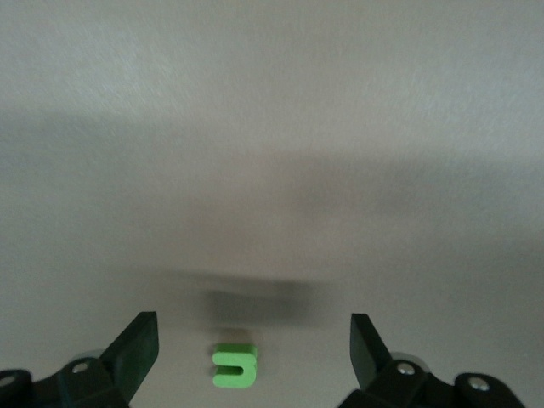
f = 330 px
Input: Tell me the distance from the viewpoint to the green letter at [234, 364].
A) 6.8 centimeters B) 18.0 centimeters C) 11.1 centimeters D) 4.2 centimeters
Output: B
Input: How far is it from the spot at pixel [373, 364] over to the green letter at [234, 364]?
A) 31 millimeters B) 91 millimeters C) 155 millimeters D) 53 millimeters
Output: B
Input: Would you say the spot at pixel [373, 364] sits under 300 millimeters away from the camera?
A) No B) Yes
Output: B
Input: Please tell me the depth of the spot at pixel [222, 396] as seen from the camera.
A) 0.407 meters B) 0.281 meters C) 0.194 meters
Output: C
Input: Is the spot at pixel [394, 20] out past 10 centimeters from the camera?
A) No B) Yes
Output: B
